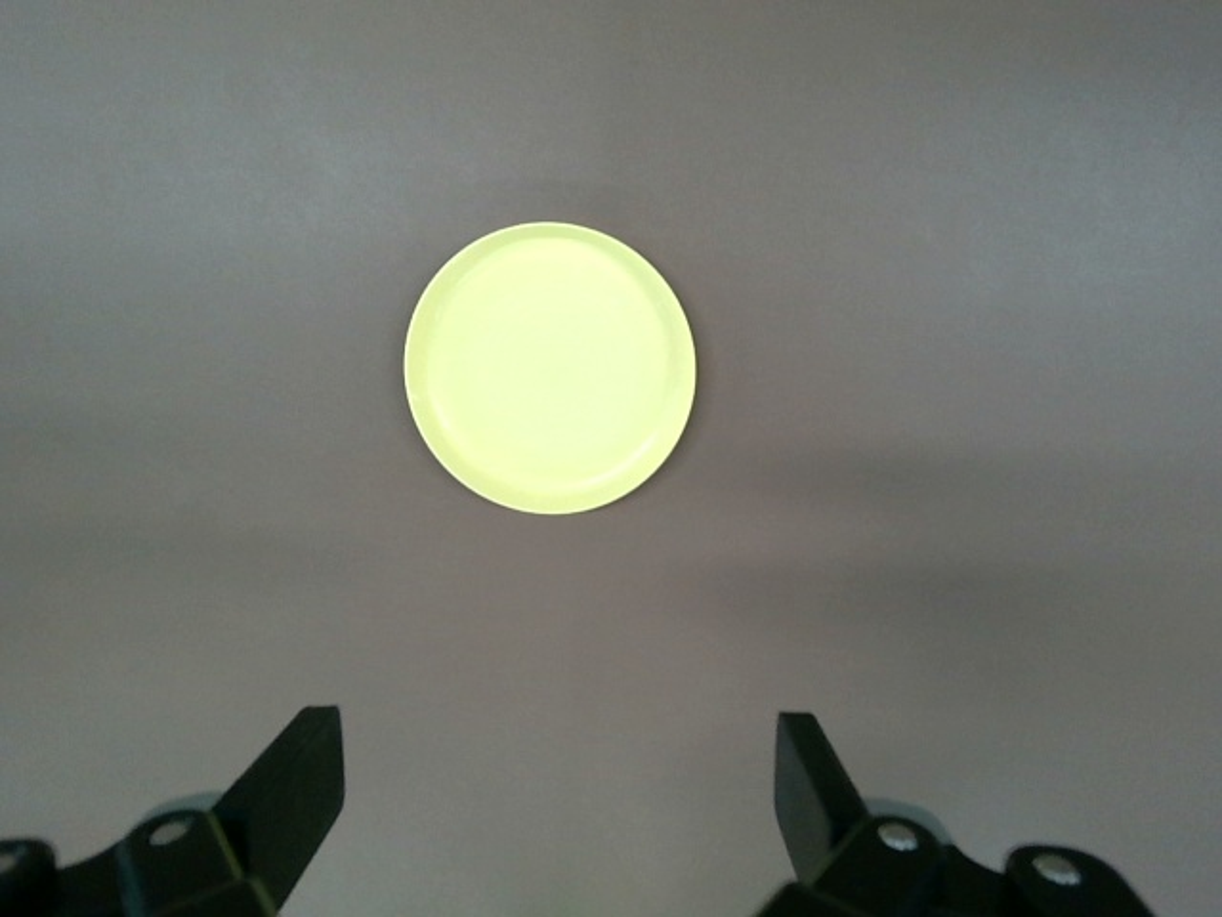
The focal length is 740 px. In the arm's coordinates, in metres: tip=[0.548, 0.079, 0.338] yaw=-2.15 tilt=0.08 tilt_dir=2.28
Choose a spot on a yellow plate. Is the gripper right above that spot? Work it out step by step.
Yellow plate: at (550, 369)
Where the gripper would land: (606, 452)
Gap right in the picture: about -0.036 m
Gap up in the picture: about 0.055 m
Picture right, in the arm's axes = (cos(yaw), sin(yaw)) = (cos(-2.15), sin(-2.15)) = (-0.547, -0.837)
Picture up, in the arm's axes = (-sin(yaw), cos(yaw)) = (0.837, -0.547)
Move = gap right * picture right + gap up * picture up = -0.036 * (-0.547, -0.837) + 0.055 * (0.837, -0.547) = (0.066, 0.000) m
New position = tip + move = (0.548, 0.079) + (0.066, 0.000) = (0.614, 0.079) m
Length of the move = sqrt(0.066^2 + 0.000^2) = 0.066 m
Lined up (within 0.02 m)? 0.066 >= 0.02, so no
